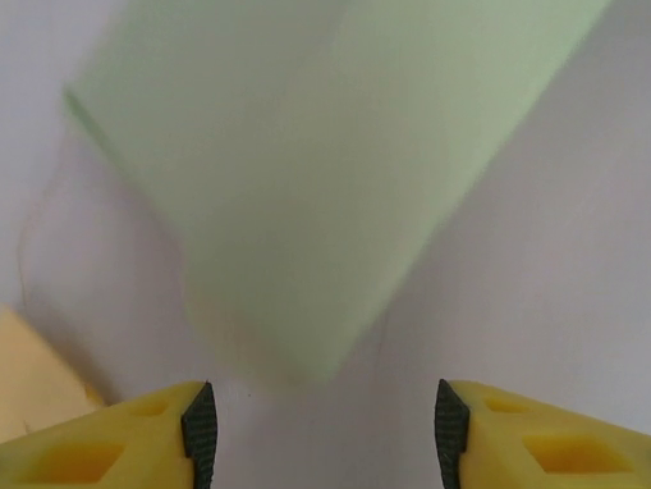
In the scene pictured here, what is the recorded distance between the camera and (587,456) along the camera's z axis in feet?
0.234

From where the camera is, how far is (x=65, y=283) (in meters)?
0.209

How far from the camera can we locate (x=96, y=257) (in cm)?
20.5

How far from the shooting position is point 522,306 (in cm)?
14.8

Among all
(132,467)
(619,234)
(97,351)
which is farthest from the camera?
(97,351)

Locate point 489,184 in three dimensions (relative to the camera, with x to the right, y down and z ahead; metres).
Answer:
(0.051, -0.018, 0.155)

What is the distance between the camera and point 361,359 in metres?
0.162

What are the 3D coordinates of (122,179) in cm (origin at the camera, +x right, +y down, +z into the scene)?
(-8.5, -2.7, 20.6)

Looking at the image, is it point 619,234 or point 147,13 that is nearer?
point 619,234

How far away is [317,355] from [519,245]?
0.237ft

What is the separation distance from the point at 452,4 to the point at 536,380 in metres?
0.123

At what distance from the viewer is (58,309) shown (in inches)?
8.19

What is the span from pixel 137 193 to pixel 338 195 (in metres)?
0.087

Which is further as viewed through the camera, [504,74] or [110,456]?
[504,74]

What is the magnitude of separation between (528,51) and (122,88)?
0.164 meters

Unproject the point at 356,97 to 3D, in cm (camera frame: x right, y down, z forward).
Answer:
(1.1, -5.1, 17.4)

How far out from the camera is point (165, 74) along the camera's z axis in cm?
20.6

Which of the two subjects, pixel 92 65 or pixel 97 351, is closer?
pixel 97 351

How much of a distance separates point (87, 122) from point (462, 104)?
6.31 inches

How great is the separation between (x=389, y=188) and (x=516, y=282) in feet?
0.159

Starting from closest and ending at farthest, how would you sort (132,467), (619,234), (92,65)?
1. (132,467)
2. (619,234)
3. (92,65)

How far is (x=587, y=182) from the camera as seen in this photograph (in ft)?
0.479

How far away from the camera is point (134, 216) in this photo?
0.660 ft
